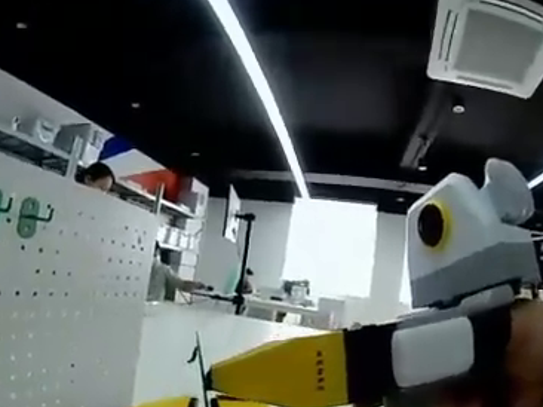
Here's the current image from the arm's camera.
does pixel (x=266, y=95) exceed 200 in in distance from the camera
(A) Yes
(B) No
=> (B) No
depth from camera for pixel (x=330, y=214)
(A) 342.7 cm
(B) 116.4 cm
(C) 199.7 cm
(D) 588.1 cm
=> (D) 588.1 cm
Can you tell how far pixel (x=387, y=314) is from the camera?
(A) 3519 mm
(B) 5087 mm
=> (B) 5087 mm
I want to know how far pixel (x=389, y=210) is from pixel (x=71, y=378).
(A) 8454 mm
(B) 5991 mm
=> (B) 5991 mm
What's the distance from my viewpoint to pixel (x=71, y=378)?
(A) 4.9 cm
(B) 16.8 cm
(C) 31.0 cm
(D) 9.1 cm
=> (C) 31.0 cm
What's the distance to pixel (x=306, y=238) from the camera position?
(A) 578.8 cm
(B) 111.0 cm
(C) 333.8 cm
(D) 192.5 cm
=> (A) 578.8 cm
